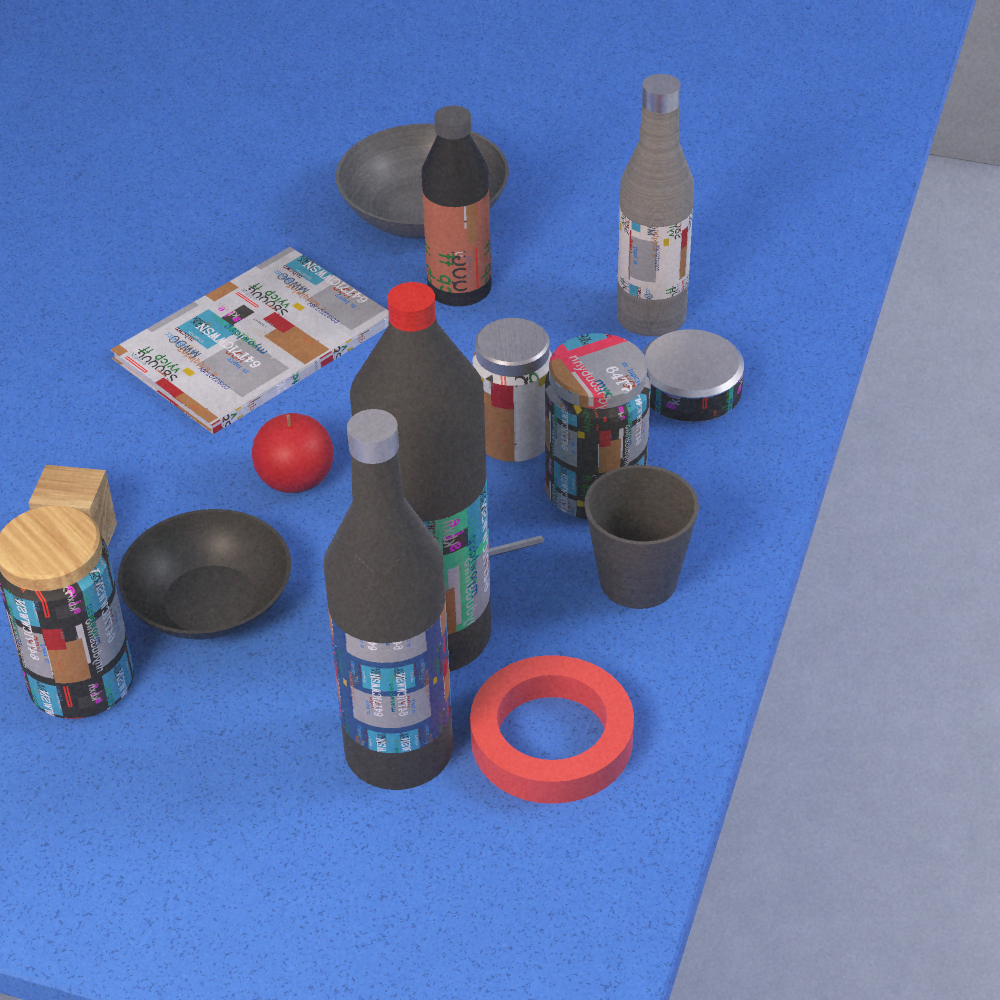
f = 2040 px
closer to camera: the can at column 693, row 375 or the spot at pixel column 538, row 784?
spot at pixel column 538, row 784
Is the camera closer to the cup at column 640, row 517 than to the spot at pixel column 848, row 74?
Yes
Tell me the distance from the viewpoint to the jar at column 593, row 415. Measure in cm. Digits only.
150
